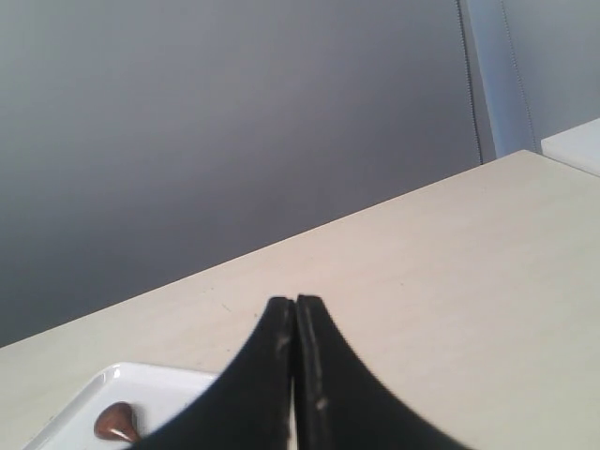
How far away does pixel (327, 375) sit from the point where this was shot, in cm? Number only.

8.0

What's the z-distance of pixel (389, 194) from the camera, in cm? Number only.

97.0

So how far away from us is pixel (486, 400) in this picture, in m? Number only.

0.340

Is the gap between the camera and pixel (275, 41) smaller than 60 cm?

No.

